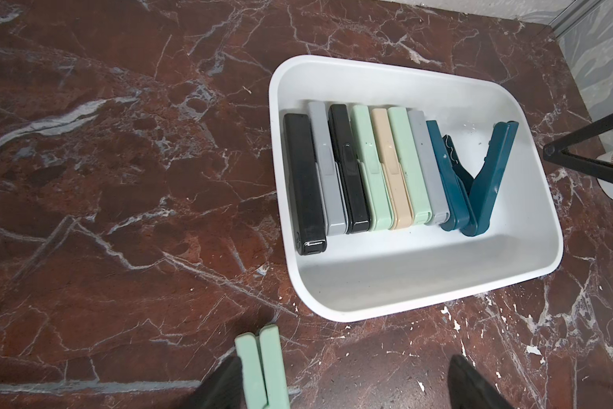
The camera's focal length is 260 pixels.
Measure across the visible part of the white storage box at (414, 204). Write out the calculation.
Physical size ≈ 24.9 cm
Endpoints: (386, 65), (435, 303)
Size in pixels = √((435 - 386)² + (303 - 65)²) = 243 px
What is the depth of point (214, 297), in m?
0.26
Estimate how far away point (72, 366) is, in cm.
21.0
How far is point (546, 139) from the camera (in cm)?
50.5
